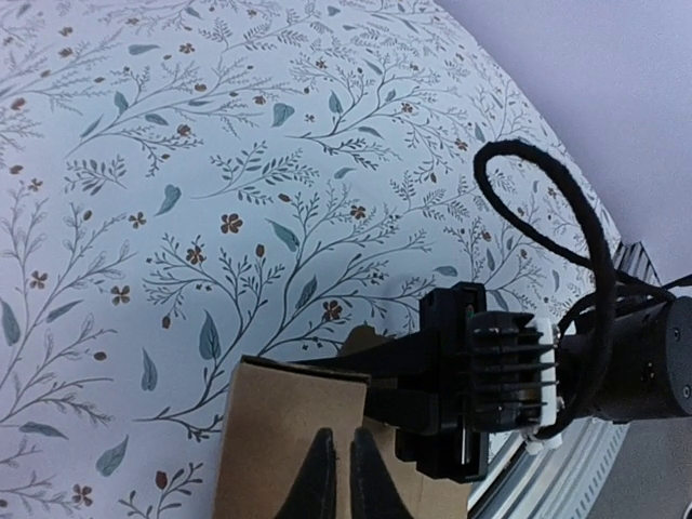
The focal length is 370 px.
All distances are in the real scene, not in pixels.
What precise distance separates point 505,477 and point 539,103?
1.901 feet

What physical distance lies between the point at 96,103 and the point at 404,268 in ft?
0.984

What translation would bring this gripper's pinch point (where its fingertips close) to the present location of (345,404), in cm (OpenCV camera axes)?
(0.1, 0.4, 3.8)

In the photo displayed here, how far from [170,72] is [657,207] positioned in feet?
2.412

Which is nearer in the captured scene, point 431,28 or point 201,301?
point 201,301

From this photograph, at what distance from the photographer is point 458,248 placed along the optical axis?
333mm

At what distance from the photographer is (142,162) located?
0.809 ft

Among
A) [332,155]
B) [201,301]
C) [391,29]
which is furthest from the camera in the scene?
[391,29]

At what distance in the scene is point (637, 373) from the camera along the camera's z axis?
0.393 ft

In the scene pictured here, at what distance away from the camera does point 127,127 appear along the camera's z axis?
251 mm

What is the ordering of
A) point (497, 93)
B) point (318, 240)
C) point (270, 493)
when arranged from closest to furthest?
1. point (270, 493)
2. point (318, 240)
3. point (497, 93)

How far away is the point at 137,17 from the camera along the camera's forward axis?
11.71 inches

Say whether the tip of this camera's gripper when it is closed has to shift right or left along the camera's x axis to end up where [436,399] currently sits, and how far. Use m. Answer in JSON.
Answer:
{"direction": "right", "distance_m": 0.041}

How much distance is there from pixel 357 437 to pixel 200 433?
0.157 metres

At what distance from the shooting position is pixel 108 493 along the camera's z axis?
159mm

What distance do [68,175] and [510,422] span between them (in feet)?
0.989

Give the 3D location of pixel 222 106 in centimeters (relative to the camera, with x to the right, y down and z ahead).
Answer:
(-10.5, -12.9, 29.3)

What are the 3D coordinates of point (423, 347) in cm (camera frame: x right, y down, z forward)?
(3.7, 4.3, 16.2)

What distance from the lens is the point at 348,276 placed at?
277 mm

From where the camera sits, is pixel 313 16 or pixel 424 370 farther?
pixel 313 16

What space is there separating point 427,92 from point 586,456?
46.4 cm

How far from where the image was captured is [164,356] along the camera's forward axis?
20.7cm

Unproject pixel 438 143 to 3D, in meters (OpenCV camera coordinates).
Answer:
(0.105, -0.121, 0.382)

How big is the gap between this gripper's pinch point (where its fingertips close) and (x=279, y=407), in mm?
40

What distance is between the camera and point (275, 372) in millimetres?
128

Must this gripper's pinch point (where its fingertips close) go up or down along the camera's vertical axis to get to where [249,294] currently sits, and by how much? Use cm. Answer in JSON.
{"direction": "up", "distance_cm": 2.5}
